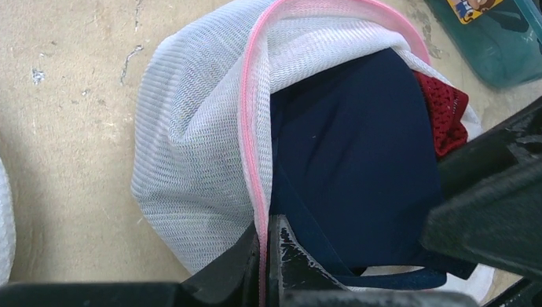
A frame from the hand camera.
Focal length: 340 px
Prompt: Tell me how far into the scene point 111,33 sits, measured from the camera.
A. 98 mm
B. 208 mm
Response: B.

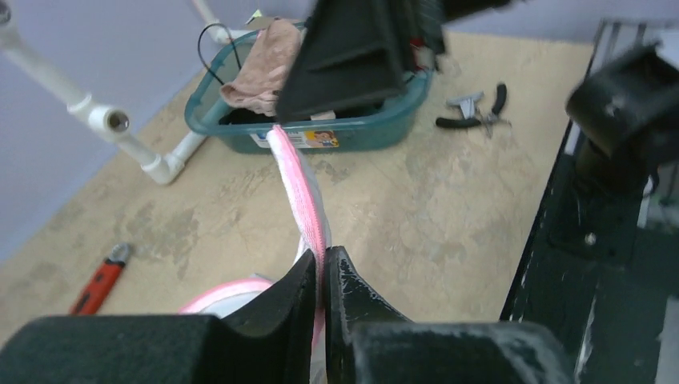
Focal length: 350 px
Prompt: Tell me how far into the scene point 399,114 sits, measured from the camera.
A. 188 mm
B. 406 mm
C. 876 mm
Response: B.

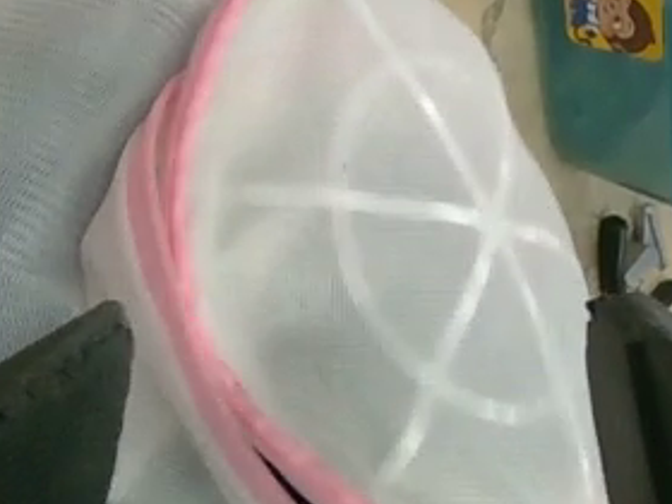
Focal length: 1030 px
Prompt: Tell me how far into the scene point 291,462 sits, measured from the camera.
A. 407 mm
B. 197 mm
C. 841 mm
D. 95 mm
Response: B.

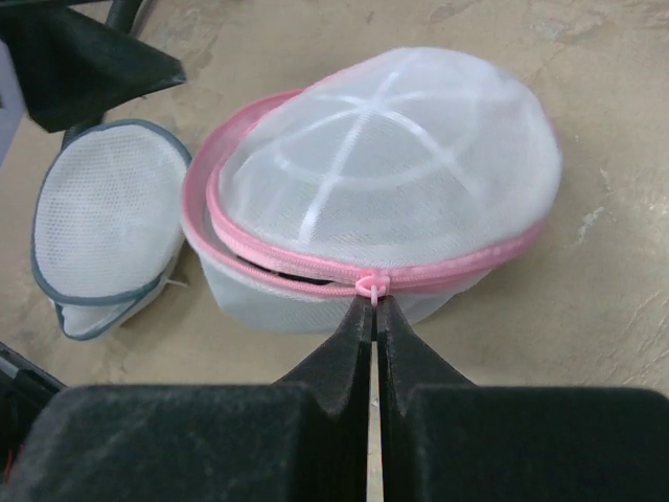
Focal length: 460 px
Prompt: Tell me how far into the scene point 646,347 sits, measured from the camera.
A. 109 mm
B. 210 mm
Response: B.

